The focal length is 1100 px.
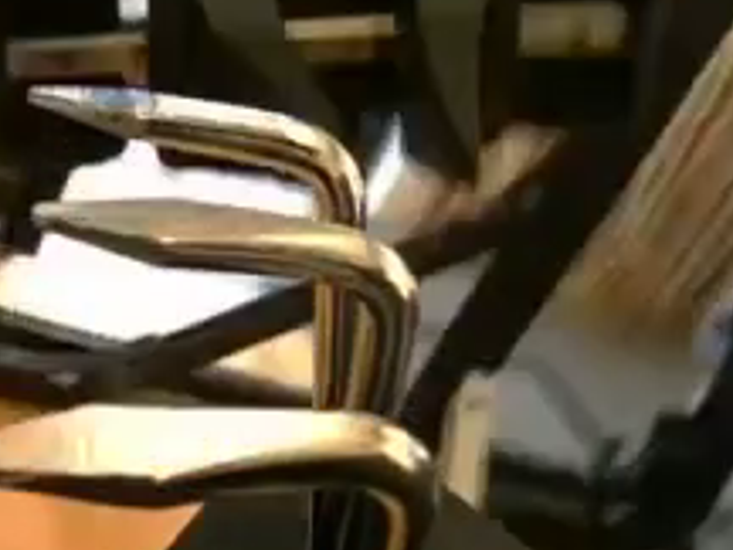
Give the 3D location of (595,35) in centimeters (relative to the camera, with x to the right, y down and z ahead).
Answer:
(6.3, -6.7, 32.1)

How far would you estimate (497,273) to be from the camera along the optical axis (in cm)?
70.6

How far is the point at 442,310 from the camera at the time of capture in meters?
0.73

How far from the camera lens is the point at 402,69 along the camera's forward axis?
30.6cm

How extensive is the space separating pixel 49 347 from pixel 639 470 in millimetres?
477

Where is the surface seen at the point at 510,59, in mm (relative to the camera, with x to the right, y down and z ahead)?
(38, -59, 309)

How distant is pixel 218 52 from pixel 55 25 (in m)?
0.05

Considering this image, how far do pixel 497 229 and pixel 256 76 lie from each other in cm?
43.7

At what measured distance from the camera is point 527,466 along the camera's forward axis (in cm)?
87.0

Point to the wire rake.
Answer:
(361,269)

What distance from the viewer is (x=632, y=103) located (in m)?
0.34

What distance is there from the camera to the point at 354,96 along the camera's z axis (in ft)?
1.02

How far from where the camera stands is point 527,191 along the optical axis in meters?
0.68

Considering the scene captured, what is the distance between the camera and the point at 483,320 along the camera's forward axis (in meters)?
0.72
